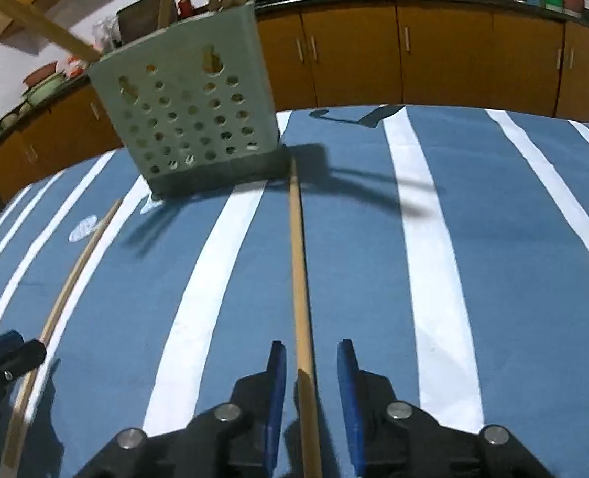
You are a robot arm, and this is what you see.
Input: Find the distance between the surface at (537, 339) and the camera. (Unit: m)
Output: 0.122
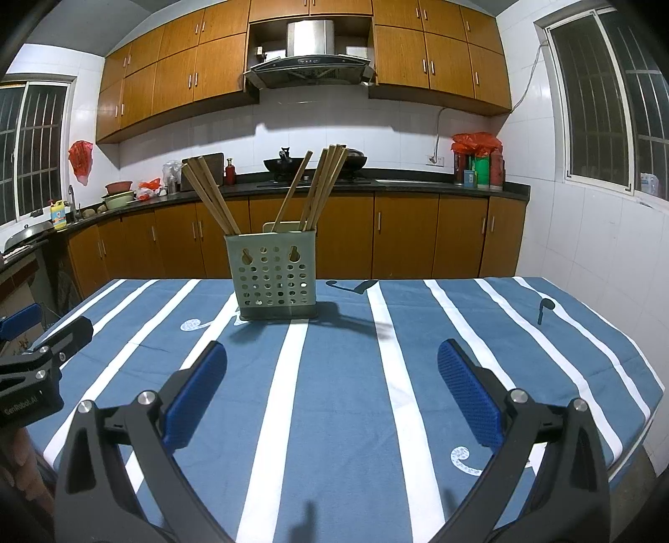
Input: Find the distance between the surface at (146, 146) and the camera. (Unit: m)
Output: 1.803
